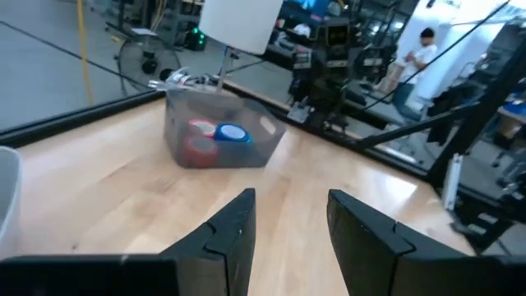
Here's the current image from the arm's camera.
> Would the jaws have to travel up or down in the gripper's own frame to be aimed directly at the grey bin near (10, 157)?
down
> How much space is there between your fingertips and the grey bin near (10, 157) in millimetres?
around 256 millimetres
